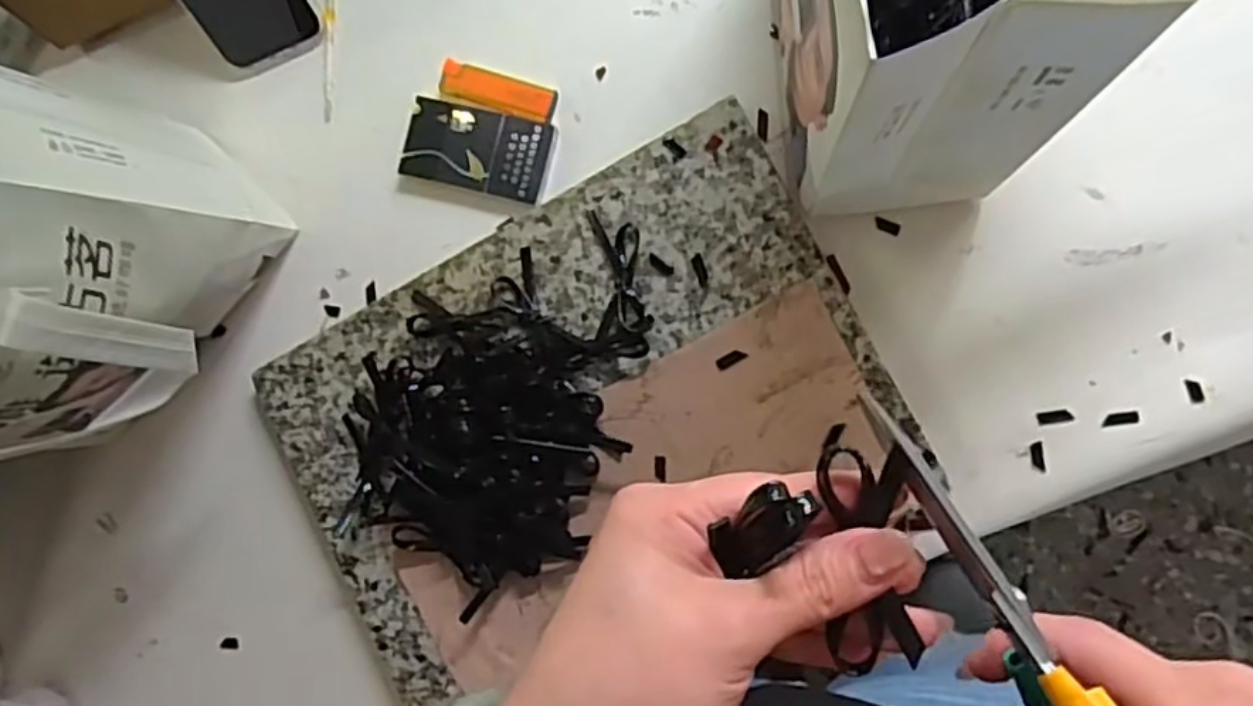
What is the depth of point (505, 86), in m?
0.581
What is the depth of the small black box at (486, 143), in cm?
58.6
